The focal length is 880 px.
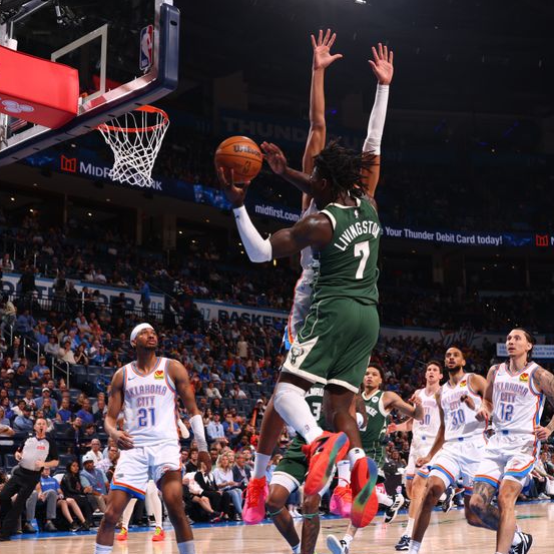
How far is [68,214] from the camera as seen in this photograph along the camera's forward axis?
32.0 m

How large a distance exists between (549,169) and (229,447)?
29.8 meters

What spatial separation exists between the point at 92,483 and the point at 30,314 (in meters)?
7.34

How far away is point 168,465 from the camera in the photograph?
6588 millimetres

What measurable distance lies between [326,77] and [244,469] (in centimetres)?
2363

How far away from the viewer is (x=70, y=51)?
8683 millimetres

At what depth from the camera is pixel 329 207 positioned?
202 inches

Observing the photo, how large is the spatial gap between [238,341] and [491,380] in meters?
18.0

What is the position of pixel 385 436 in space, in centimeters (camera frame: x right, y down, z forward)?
(158, 232, 1297)

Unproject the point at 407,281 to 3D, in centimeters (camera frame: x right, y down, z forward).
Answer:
(597, 18, 4063)

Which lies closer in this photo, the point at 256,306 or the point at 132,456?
the point at 132,456

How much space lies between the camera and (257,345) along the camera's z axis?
26383 millimetres

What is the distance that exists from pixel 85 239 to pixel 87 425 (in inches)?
556

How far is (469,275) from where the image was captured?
141ft

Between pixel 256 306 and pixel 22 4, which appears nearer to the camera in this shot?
pixel 22 4

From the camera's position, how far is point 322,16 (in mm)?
30694

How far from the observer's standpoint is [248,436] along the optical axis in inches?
678

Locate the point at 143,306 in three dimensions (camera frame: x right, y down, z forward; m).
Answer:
(-3.77, 0.82, 24.87)

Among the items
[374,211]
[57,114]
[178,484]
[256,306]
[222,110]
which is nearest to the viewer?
[374,211]

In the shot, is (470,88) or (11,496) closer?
(11,496)

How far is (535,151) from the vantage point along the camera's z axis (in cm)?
4268

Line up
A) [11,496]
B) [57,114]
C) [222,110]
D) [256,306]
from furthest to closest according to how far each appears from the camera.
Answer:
1. [222,110]
2. [256,306]
3. [11,496]
4. [57,114]

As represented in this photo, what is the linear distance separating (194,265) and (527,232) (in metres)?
16.2
